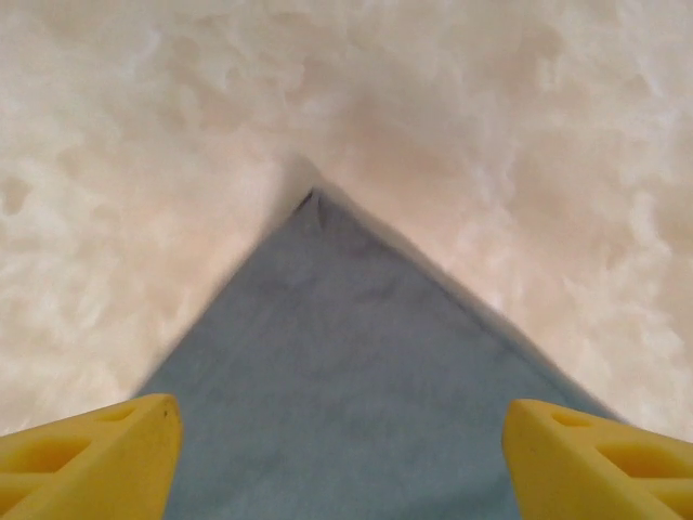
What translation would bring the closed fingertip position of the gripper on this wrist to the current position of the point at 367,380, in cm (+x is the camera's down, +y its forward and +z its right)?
(1.5, 8.7, 1.1)

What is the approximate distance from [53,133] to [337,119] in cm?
11.0

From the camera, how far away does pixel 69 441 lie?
72mm

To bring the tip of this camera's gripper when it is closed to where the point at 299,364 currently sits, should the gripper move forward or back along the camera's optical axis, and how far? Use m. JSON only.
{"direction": "forward", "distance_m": 0.082}

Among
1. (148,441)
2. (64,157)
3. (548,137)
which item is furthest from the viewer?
(548,137)

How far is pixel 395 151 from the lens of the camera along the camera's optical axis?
0.181 m

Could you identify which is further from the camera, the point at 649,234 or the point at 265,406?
the point at 649,234

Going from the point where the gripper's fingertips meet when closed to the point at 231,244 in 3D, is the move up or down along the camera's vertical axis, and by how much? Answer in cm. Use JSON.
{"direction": "up", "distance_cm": 4.2}

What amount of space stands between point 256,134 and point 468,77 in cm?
9.5

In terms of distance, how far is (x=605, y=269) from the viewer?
0.196 m

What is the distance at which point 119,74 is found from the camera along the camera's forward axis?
164 mm

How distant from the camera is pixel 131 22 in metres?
0.164

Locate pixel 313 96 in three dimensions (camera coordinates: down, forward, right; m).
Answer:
(-0.069, 0.175, -0.011)

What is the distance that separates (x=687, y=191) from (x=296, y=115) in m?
0.188

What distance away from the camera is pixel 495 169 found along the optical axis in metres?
0.187

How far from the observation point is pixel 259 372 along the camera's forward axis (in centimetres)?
17.4

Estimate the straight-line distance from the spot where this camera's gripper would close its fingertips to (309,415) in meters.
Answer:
0.089

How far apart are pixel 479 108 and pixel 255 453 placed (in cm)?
17.5

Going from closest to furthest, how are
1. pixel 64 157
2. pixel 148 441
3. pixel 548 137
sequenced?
pixel 148 441, pixel 64 157, pixel 548 137

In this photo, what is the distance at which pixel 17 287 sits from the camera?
16.0 cm

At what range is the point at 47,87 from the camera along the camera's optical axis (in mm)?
160

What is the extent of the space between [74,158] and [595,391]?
24.5 centimetres

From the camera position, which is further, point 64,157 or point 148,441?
point 64,157

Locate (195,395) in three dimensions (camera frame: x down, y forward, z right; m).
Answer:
(0.053, 0.170, -0.058)

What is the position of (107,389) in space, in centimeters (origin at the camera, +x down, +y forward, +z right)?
(4.9, 16.5, -9.0)

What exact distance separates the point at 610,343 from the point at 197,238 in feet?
0.627
